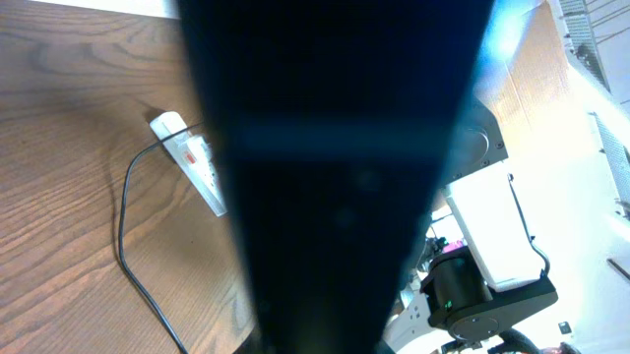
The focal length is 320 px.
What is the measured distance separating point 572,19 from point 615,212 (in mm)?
2103

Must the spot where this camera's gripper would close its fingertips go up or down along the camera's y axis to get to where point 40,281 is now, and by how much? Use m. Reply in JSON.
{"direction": "down", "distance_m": 0.069}

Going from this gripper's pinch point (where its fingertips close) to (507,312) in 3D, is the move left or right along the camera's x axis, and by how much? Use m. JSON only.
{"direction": "right", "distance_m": 0.203}

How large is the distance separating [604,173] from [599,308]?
1.760 metres

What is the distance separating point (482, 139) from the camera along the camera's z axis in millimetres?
235

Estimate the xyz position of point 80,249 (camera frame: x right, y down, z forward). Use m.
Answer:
(-0.267, 0.081, 0.356)

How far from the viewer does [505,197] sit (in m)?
0.272

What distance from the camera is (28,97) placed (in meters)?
0.375

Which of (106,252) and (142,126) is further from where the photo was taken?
(142,126)

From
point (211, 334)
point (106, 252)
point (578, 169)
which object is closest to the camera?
point (106, 252)

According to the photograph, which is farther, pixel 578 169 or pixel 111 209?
pixel 578 169

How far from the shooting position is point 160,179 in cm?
51.0

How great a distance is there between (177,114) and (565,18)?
366.1 centimetres

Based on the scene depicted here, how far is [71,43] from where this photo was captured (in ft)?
1.522

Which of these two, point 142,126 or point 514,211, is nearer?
point 514,211

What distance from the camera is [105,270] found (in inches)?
14.61

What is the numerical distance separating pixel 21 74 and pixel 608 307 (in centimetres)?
541.2

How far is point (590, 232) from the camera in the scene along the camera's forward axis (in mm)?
3516

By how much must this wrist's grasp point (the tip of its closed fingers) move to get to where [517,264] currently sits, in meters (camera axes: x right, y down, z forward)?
(0.200, 0.053, 0.221)

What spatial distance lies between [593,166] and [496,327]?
3966mm

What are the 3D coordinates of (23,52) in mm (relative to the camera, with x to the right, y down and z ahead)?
(-366, -156, 394)

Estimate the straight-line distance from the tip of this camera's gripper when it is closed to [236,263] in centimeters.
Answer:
53.0

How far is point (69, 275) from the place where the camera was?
335 millimetres

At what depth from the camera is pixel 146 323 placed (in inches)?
15.28

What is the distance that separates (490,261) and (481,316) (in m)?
0.072

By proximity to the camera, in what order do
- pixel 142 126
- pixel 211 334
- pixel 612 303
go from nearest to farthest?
pixel 211 334
pixel 142 126
pixel 612 303

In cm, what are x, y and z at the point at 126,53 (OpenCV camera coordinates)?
(-33.9, -22.0, 56.1)
